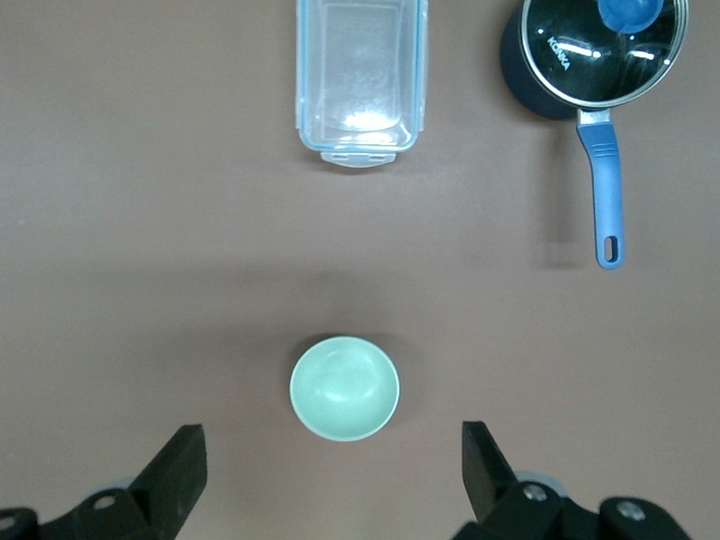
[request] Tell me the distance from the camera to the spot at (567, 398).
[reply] ~591 mm
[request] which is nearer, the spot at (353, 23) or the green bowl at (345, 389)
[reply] the spot at (353, 23)
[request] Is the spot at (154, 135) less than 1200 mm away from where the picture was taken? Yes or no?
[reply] yes
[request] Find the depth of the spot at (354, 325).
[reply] ~579 mm
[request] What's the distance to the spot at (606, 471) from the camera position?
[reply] ~605 mm
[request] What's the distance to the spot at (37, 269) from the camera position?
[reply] ~559 mm
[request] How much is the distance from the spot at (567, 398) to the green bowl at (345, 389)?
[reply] ~303 mm
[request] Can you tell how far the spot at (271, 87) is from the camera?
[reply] ~533 mm
